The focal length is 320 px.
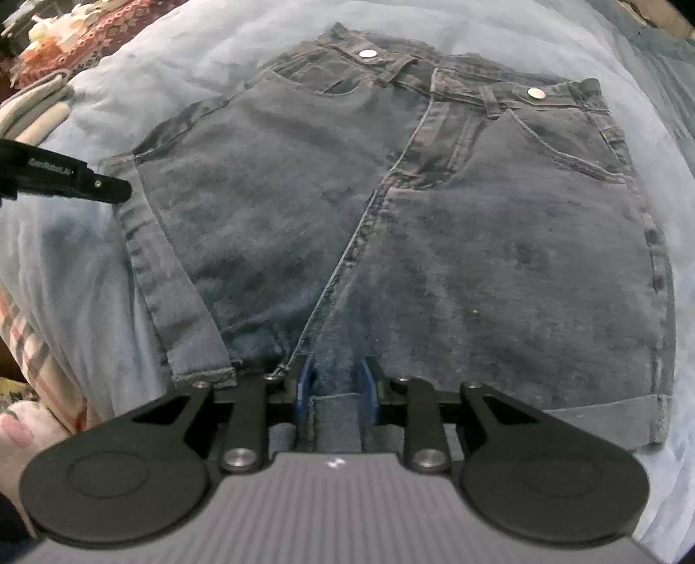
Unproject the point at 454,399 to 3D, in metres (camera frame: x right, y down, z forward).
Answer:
(0.033, 0.032, 0.088)

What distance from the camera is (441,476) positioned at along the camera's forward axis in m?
0.05

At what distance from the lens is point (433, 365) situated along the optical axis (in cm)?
17.1

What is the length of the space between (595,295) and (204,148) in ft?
1.10

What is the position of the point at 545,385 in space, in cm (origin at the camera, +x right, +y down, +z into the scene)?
(11.6, 5.4, 15.5)

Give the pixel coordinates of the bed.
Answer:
[678, 182]

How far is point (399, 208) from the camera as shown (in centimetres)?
20.8

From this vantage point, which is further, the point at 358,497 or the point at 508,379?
the point at 508,379

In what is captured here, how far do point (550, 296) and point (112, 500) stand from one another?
21.7 cm

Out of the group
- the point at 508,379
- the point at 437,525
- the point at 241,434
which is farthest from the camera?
the point at 508,379

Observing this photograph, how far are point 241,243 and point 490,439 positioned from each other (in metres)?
0.19

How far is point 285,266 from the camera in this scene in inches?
7.95

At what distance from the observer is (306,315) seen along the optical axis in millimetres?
190

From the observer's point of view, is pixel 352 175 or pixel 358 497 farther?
pixel 352 175

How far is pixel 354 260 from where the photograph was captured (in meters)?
0.20

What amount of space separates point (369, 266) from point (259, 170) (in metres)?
0.12

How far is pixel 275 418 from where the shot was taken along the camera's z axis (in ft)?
0.29

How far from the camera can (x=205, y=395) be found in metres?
0.08
